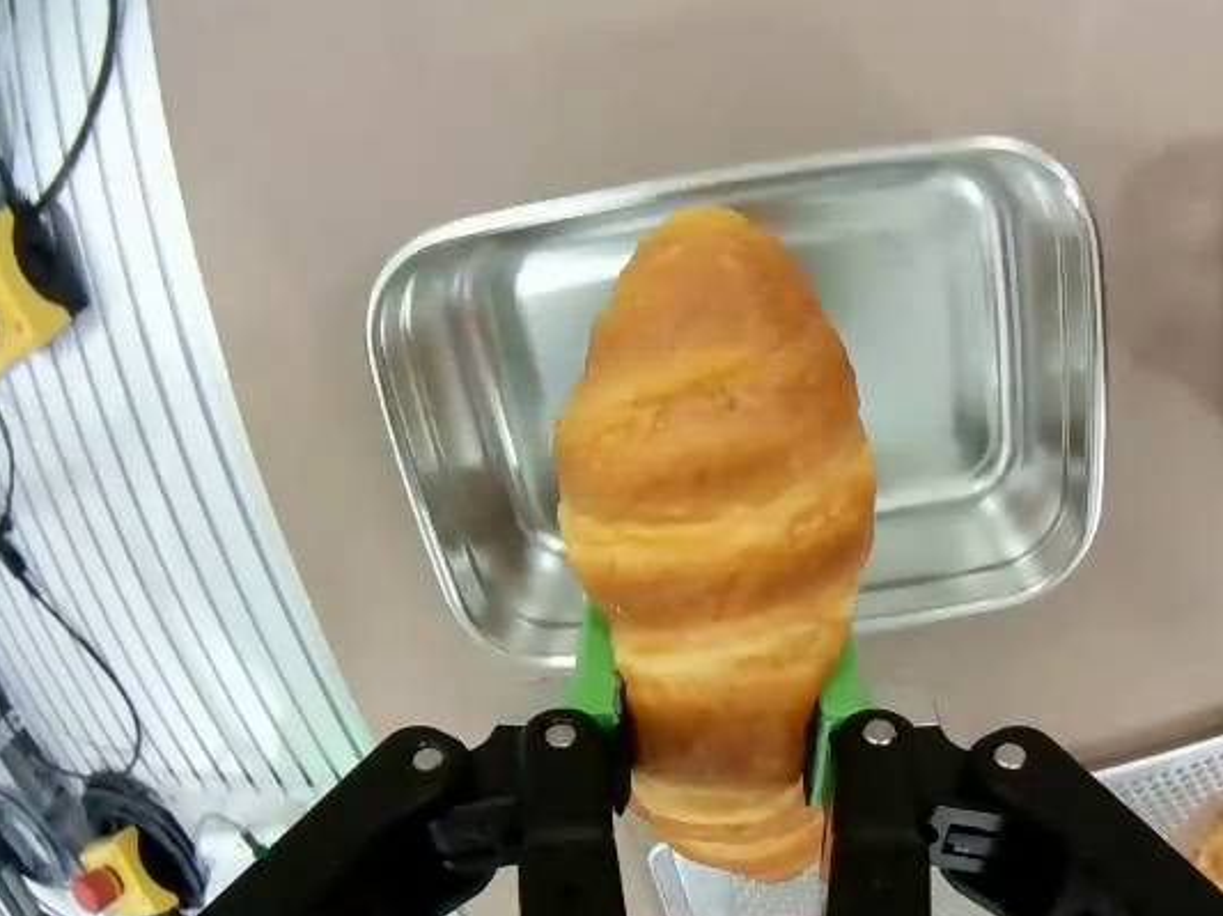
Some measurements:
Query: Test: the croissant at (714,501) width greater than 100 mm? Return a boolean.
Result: False
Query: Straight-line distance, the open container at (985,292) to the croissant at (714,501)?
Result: Around 6.5 in
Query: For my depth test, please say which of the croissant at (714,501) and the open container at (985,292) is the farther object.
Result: The open container
